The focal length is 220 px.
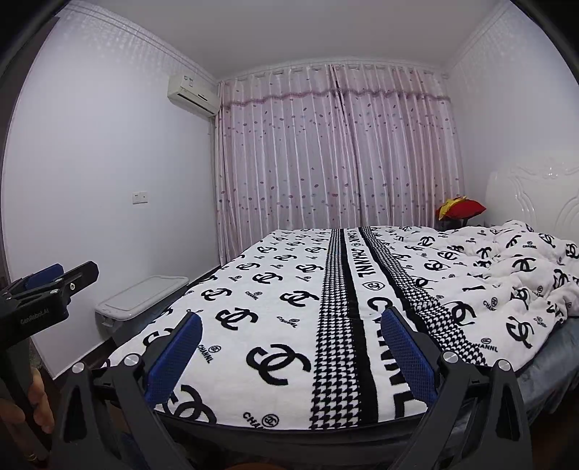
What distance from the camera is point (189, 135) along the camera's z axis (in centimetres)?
202.7

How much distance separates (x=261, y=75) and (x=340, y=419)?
10.596 feet

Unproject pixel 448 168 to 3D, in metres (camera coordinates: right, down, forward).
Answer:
(1.890, -0.998, 2.043)

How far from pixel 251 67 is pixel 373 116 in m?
1.72

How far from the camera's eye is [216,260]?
2715mm

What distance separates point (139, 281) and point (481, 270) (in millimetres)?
2151

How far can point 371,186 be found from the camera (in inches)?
90.65

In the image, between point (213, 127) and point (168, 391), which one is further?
point (213, 127)

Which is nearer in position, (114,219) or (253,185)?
(114,219)

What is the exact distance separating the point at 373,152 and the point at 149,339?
2.56m

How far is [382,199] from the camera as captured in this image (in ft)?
7.57

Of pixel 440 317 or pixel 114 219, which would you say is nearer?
pixel 440 317

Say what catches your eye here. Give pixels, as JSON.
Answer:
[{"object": "rumpled quilt", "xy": [514, 260]}, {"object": "white headboard", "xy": [536, 195]}]

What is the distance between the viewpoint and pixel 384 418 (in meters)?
0.24

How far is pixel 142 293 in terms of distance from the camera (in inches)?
48.85

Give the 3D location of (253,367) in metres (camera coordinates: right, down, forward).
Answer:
(-0.068, 0.210, 0.362)

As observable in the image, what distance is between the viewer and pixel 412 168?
7.024 feet

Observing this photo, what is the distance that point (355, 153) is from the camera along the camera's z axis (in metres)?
2.25
